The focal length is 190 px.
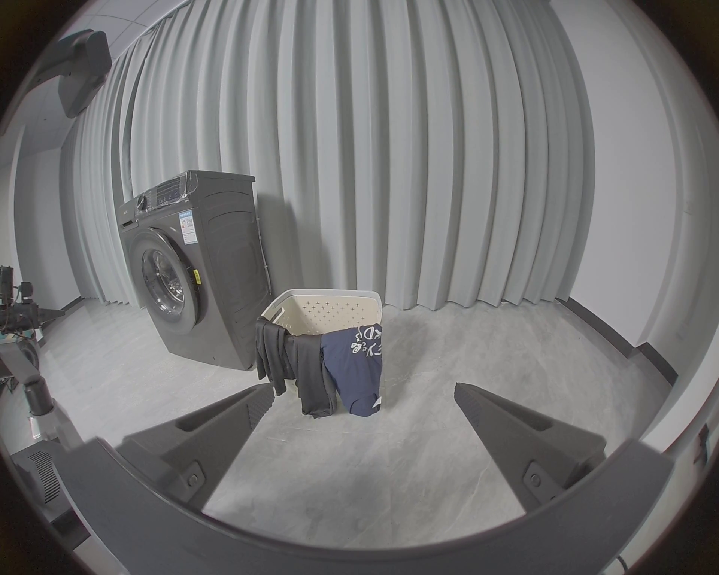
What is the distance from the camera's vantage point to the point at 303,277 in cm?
112.7

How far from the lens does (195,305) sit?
0.58 meters

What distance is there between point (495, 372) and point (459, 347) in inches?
8.61

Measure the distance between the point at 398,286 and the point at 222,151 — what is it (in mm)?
1365

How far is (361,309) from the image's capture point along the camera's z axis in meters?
0.75

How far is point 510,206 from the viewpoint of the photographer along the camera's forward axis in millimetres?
921

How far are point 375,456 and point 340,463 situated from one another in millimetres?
107

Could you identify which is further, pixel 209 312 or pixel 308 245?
pixel 308 245

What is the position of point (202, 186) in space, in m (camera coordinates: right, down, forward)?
(-0.523, -0.334, 0.491)

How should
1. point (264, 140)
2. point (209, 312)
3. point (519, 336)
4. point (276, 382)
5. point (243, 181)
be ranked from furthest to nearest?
1. point (519, 336)
2. point (264, 140)
3. point (243, 181)
4. point (209, 312)
5. point (276, 382)

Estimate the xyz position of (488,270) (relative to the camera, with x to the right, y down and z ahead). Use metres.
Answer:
(0.845, -0.116, 1.140)

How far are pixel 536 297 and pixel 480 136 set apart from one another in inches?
46.81

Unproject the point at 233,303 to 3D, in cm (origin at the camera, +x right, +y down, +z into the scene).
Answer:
(-51.0, 6.3, 70.3)

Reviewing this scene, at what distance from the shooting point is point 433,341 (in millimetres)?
953

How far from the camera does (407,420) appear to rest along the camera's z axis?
585mm

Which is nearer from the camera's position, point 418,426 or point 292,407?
point 418,426

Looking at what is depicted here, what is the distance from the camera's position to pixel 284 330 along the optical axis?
52.1 centimetres

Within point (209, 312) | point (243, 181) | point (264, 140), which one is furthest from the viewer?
point (264, 140)

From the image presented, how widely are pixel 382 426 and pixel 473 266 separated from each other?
1.00 metres

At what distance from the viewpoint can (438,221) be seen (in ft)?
3.28

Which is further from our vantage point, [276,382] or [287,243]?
[287,243]

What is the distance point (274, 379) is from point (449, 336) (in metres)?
0.87

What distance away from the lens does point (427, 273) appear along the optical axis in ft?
3.78
